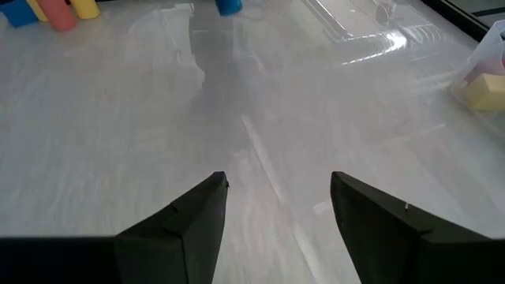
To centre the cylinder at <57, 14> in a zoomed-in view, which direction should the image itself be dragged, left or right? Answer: right
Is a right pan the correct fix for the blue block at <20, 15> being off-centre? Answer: no
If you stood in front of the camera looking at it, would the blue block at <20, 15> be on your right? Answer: yes
